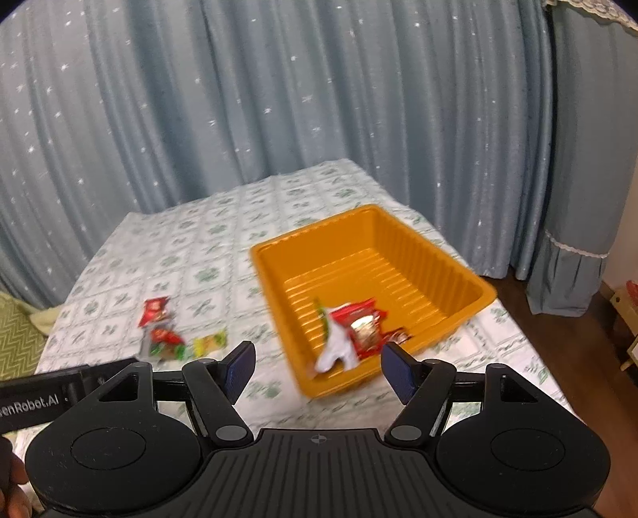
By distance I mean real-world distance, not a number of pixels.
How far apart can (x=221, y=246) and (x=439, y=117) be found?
0.80 m

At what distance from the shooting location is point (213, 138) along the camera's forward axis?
78.7cm

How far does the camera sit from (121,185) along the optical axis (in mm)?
824

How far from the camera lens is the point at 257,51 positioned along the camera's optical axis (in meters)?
0.70

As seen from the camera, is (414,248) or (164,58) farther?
(164,58)

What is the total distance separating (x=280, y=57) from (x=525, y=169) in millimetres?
1082

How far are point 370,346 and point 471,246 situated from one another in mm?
1240

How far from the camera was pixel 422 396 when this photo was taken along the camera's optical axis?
0.07 metres

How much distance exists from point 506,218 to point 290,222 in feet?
3.55

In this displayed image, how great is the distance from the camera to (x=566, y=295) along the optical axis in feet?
3.36

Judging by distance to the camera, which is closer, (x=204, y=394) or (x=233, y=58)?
(x=204, y=394)

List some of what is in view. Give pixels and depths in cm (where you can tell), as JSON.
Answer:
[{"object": "orange tray", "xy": [439, 255], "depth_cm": 33.8}, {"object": "yellow-green candy", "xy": [209, 344], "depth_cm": 37.5}, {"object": "red packet", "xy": [154, 311], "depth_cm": 44.3}, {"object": "wooden floor", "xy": [578, 327]}]

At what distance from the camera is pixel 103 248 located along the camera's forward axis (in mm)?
747

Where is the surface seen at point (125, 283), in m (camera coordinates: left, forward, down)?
(0.425, 0.562, 0.016)

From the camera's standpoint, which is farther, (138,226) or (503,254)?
(503,254)

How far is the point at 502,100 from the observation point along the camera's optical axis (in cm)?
86.1

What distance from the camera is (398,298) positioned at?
389mm

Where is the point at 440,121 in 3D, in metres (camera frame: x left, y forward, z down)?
(-0.409, 0.842, -0.517)
